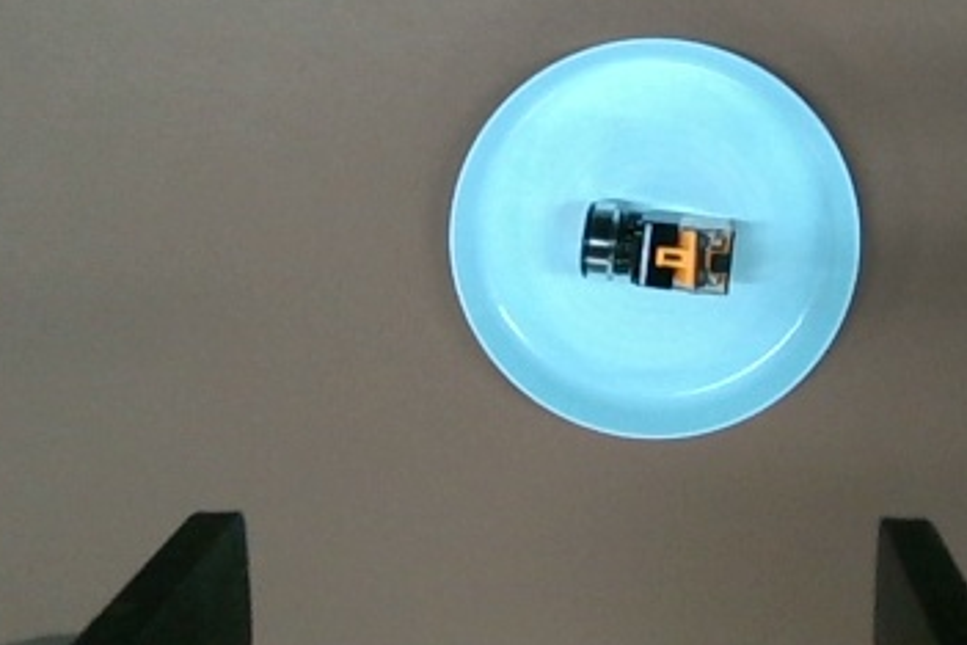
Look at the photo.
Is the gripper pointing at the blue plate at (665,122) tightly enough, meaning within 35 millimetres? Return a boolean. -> false
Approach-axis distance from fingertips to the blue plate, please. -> about 332 millimetres
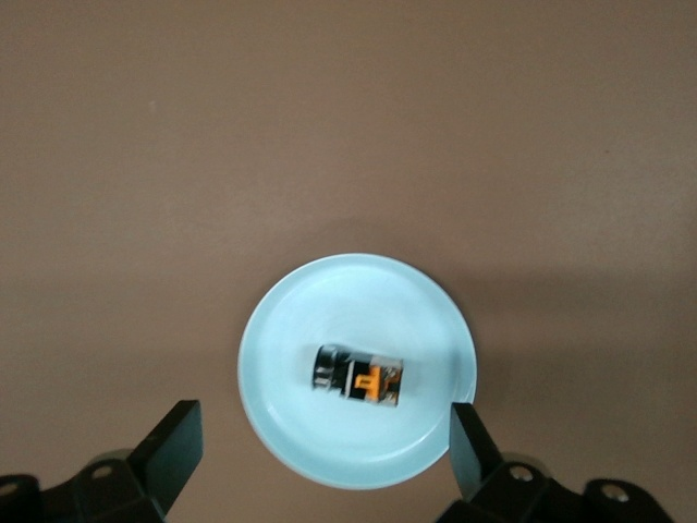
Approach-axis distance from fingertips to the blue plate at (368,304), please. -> about 179 millimetres
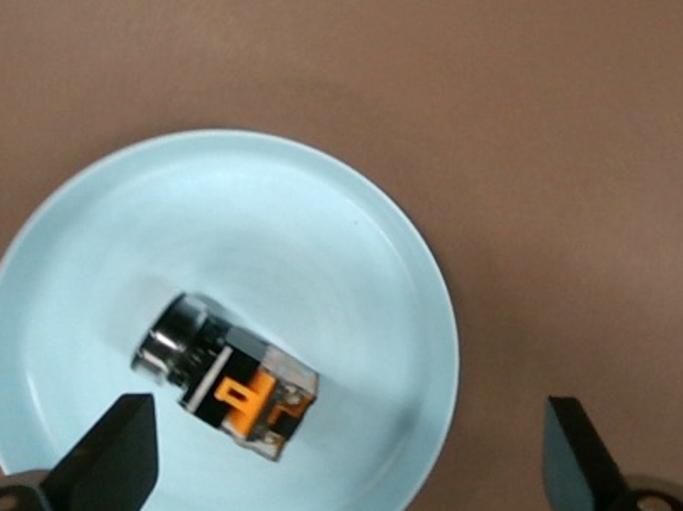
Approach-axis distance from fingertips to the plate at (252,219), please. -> about 110 millimetres
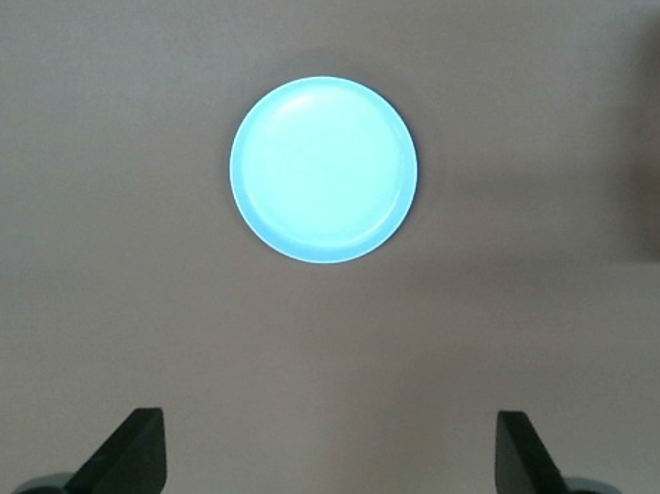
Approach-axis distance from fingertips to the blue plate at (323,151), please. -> about 416 millimetres
